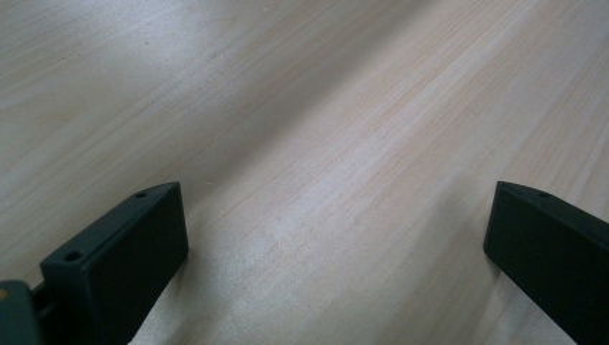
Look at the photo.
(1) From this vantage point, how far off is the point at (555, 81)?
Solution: I'd estimate 17.1 centimeters.
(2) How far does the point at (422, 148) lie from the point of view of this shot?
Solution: The point at (422, 148) sits about 15.2 centimeters away.
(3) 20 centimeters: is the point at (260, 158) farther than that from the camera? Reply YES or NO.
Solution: NO.
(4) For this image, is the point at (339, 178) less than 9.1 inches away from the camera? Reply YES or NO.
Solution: YES.
